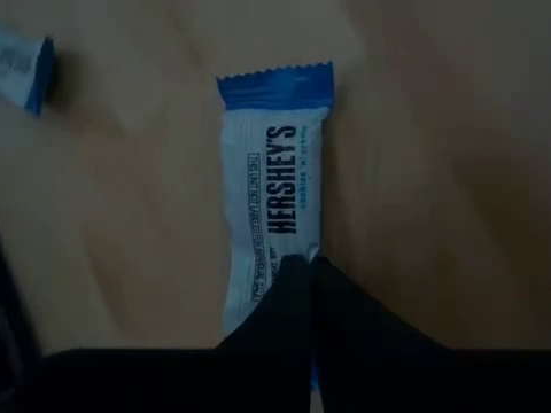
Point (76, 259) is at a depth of 160 millimetres.
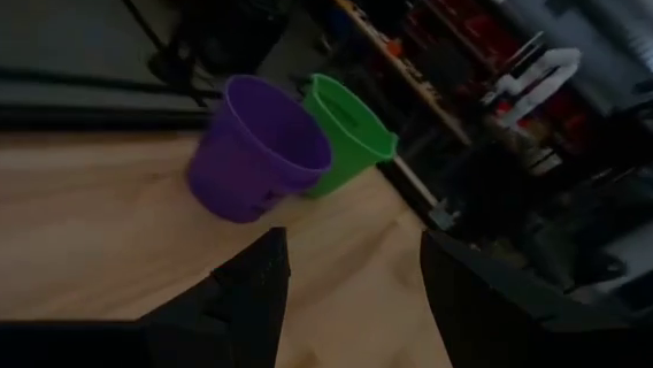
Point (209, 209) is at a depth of 414 millimetres.
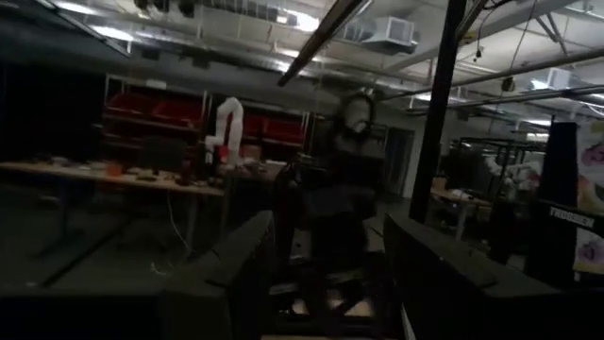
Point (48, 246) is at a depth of 2794 millimetres.
